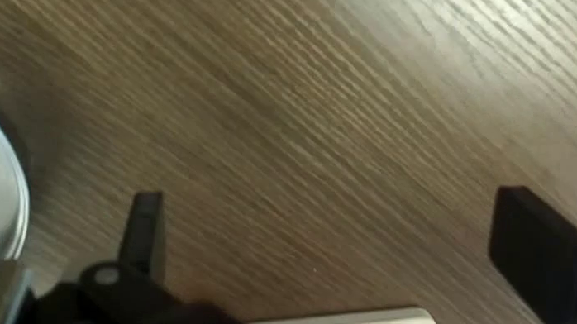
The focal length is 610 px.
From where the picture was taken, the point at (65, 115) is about 22 cm away.
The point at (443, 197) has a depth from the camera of 26 cm.
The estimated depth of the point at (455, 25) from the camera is 24 cm.
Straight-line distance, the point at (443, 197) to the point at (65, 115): 16 cm.
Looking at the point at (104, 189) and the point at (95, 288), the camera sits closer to the point at (95, 288).
